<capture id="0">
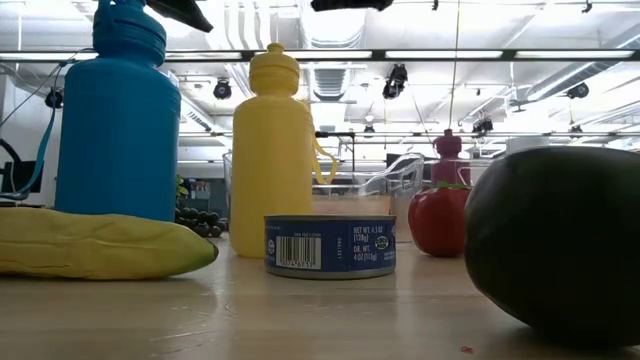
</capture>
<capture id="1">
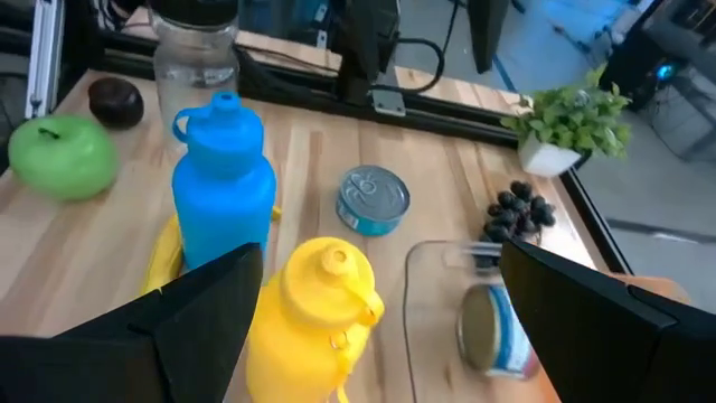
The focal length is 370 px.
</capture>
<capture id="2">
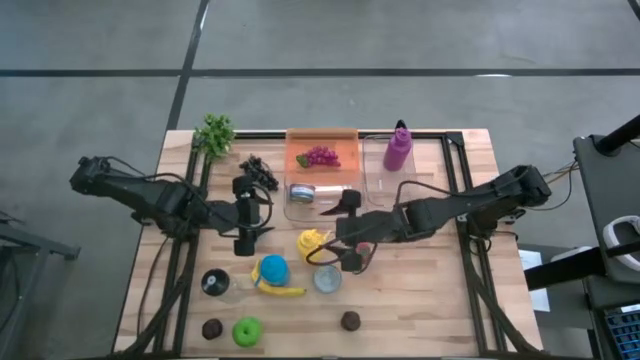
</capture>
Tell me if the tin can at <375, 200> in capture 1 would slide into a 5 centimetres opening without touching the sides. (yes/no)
No

